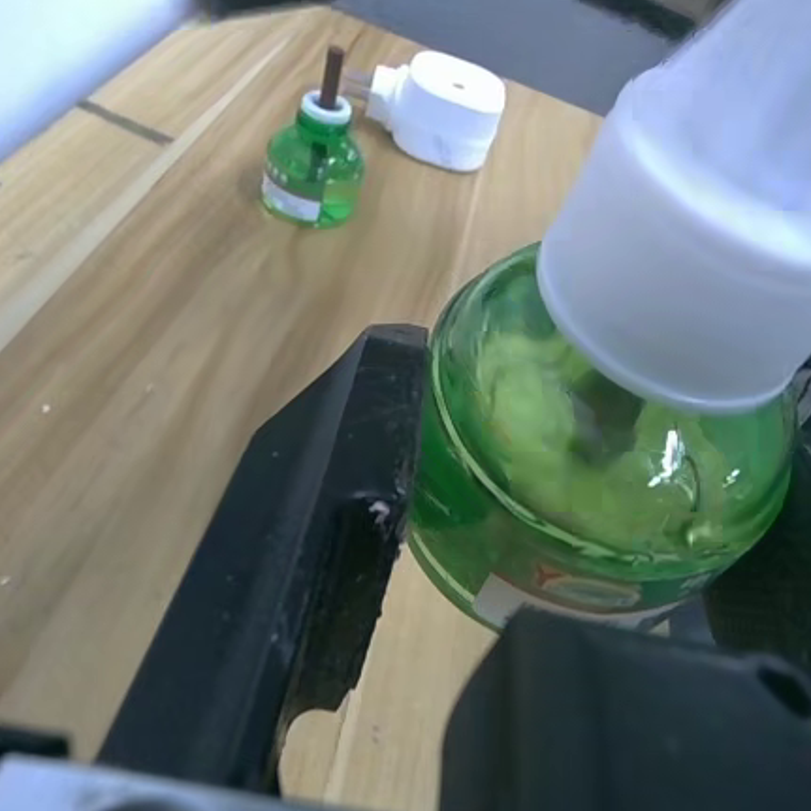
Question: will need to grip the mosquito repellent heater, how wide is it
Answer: 2.9 inches

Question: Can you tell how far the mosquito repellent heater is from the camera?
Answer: 15.7 inches

